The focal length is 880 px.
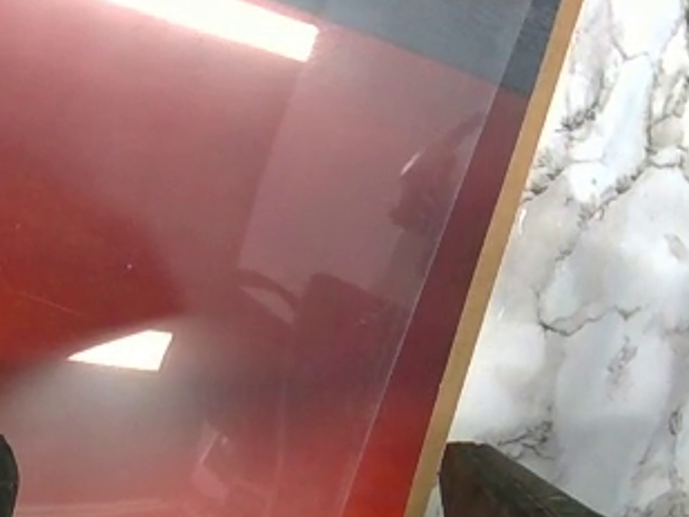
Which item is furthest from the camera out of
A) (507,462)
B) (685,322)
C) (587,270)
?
(685,322)

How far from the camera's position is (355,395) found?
208 mm

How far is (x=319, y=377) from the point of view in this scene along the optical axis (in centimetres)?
19.8

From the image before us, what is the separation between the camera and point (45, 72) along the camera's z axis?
0.137 m

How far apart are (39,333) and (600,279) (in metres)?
0.181

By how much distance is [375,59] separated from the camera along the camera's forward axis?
18.4cm

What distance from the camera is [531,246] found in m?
0.244

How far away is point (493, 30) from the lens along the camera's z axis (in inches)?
8.09

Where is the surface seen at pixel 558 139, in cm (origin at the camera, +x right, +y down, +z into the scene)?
(5.5, -3.0, 23.8)

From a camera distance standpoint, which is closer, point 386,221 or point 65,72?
point 65,72

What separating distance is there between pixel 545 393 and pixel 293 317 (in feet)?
0.373

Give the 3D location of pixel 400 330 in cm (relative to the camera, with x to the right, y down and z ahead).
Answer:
(1.3, 1.8, 21.2)

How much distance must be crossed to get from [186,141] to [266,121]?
18 mm

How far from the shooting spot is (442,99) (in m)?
0.200

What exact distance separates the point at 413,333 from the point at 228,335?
2.23 inches

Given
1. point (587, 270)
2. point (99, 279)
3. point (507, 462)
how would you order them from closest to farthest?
point (507, 462) < point (99, 279) < point (587, 270)

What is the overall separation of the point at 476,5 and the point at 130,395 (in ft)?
0.369

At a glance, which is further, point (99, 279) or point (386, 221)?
point (386, 221)

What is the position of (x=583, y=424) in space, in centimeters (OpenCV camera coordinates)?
(7.9, 5.5, 29.2)

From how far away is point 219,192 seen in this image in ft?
0.542

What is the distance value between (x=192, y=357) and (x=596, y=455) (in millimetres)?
184

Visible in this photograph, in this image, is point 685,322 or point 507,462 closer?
point 507,462

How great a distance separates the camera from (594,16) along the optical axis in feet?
0.770
